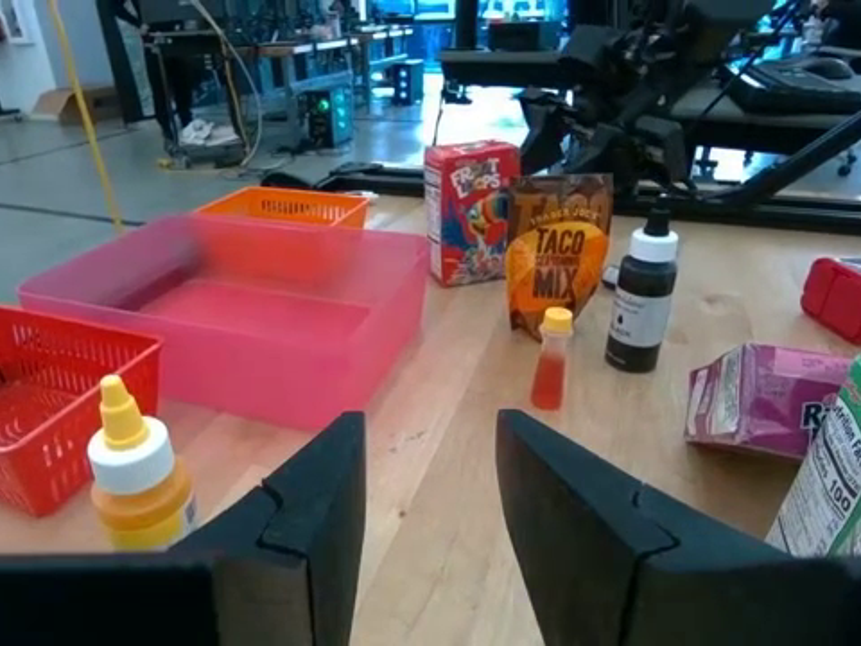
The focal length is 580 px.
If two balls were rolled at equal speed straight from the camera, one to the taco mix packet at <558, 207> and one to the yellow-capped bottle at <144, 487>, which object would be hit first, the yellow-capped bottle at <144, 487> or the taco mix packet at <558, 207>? the yellow-capped bottle
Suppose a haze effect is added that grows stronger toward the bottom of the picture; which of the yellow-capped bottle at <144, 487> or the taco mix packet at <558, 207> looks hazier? the yellow-capped bottle
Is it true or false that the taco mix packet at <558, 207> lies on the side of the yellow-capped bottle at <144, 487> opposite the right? false
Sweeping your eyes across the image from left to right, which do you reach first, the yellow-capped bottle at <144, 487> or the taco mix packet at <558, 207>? the yellow-capped bottle
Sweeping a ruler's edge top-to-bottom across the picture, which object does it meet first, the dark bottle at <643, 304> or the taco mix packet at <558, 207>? the taco mix packet
